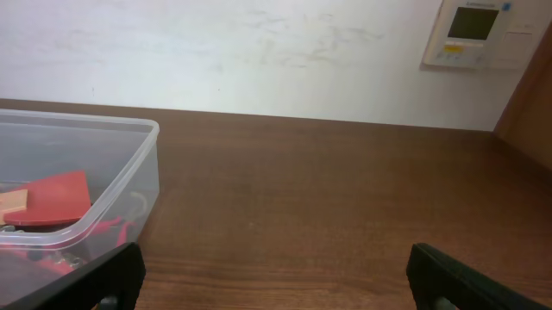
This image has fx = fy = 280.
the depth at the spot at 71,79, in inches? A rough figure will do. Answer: 23 inches.
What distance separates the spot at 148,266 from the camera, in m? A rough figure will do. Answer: 0.28 metres.
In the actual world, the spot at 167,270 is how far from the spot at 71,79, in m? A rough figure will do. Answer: 0.51 metres.
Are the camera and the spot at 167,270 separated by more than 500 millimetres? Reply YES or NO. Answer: NO.
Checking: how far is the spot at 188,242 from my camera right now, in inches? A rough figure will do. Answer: 12 inches.
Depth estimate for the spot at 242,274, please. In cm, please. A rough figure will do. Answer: 28 centimetres.
